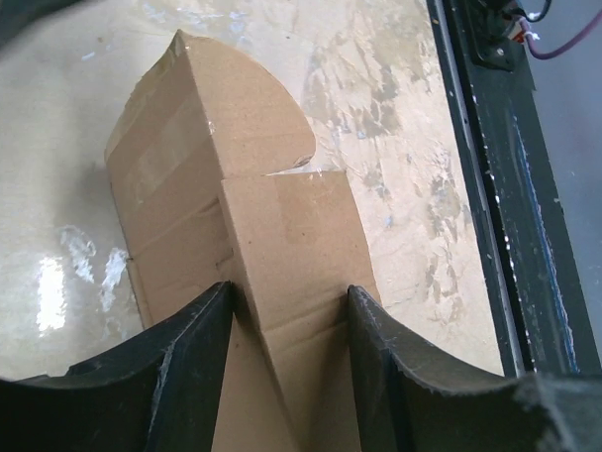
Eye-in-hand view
Roughly how far is the point at <129, 263> from the point at <257, 126> in the actual scene? No need to be exact.
roughly 12 cm
The point at <255, 188> or the point at <451, 85>: which one is farther away from the camera?
the point at <451, 85>
What's the camera's distance to the point at <383, 145>? No need to be exact.
roughly 34 cm
Please tell me the depth of the point at <129, 263> as seen from the camera. No need to be exact.
roughly 21 cm
